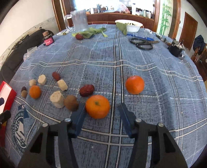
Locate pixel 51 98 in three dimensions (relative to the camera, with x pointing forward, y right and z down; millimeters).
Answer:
(115, -88, 23)

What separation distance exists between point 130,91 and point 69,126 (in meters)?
0.106

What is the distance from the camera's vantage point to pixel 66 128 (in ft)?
0.199

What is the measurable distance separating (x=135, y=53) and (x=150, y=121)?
0.624 ft

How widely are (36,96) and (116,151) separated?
0.635 ft

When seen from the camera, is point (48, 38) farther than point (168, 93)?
Yes

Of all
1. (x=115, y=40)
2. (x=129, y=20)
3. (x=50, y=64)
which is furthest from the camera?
(x=129, y=20)

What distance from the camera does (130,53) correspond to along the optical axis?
0.211 meters

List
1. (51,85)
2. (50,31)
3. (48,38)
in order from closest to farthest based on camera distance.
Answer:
(51,85) → (48,38) → (50,31)

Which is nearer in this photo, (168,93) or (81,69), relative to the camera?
(168,93)

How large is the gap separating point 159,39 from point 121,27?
8.34 inches

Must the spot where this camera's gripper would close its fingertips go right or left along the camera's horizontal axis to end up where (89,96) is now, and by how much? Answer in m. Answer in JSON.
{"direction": "left", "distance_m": 0.025}

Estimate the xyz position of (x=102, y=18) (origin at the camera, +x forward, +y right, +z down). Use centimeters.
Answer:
(65.5, 0.5, -74.9)

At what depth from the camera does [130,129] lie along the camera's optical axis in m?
0.065

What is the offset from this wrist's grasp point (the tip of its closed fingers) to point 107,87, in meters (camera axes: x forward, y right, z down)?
(0.020, 0.008, -0.033)

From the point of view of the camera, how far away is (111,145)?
9.1cm

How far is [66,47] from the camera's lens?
270 millimetres

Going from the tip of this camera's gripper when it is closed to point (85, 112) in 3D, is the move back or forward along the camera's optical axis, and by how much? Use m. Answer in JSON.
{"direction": "back", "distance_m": 0.025}

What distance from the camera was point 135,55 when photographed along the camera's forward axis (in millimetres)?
203

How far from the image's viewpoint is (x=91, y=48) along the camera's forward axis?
0.237 meters

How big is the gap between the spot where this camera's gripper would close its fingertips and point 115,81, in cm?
5.7

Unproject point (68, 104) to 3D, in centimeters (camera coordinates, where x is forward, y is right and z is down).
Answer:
(11.5, -5.3, 3.1)

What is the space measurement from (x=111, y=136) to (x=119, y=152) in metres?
0.030

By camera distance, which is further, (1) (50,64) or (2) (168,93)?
(1) (50,64)

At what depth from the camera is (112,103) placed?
131 mm

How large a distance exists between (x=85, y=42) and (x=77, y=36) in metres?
0.071

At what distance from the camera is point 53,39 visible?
38.0 centimetres
